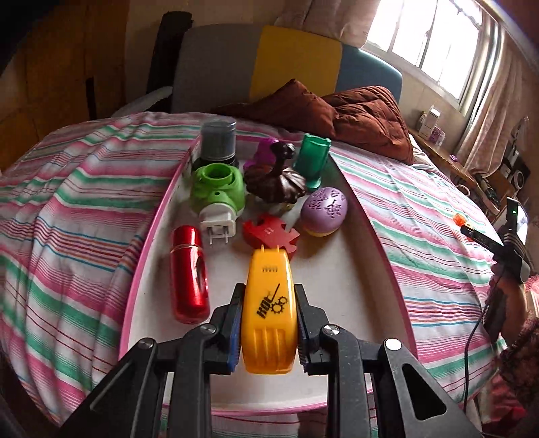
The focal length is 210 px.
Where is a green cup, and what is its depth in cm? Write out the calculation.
Position in the image: (311, 160)
Edges: (296, 159), (324, 167)
Size in pixels = √((324 - 296)² + (167 - 159)²) = 29 px
Real size ≈ 3.6 cm
Depth = focal length × real size / size in pixels = 210 × 3.6 / 29 = 26.1 cm
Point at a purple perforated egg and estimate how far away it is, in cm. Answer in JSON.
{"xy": [324, 210], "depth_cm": 18.4}
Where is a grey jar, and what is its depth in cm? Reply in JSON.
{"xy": [218, 139], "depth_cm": 21.0}
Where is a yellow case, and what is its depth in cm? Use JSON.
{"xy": [268, 309], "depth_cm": 9.2}
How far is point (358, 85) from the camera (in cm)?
72.2
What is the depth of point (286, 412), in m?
0.08
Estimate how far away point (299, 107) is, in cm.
35.6
